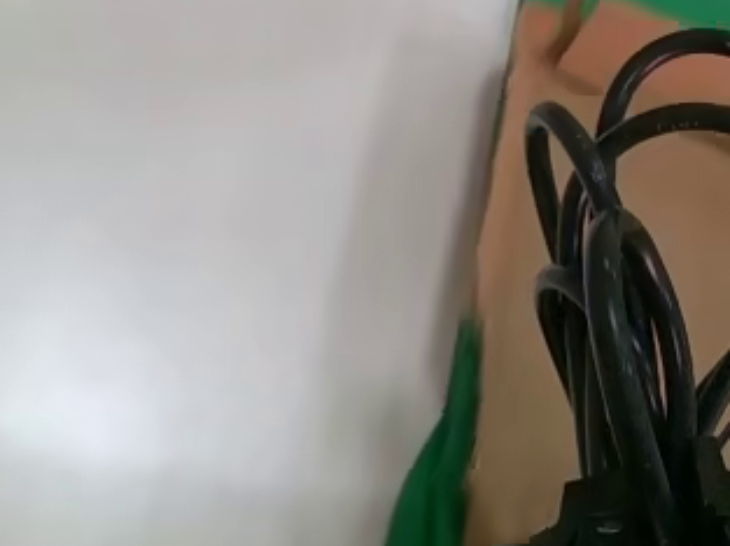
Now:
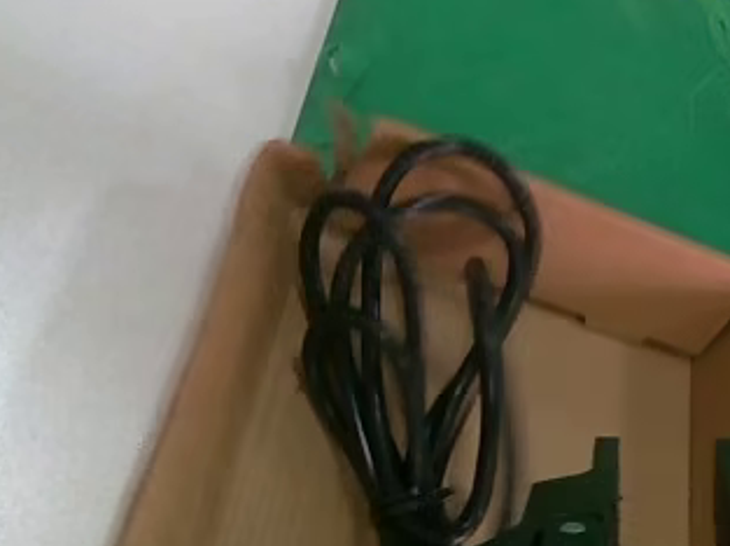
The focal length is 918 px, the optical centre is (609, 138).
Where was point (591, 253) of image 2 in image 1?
out of view
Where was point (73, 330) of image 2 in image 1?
[393, 139]
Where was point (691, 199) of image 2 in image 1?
out of view
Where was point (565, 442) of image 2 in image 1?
out of view
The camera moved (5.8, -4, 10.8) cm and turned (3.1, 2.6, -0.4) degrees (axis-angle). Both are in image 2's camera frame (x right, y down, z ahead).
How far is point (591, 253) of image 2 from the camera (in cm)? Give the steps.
In image 1: out of view, so can't triangulate
Estimated depth ~ 36.0 cm
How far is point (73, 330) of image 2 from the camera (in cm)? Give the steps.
In image 1: (393, 139)
Lens distortion: small
With the camera's turn undone = (393, 139) rotated by (-3.1, -2.6, 0.4) degrees = (348, 187)
Disparity in x = 348 - 73 = 275 px
Pixels from centre = 348 - 609 = -261 px
Depth = (focal length * move right - pixels from centre * move ahead) / disparity = (918 * 5.8 - (-261) * 10.8) / 275 = (5324.4 - (-2818.8)) / 275 = 8143.2 / 275 = 29.6 cm
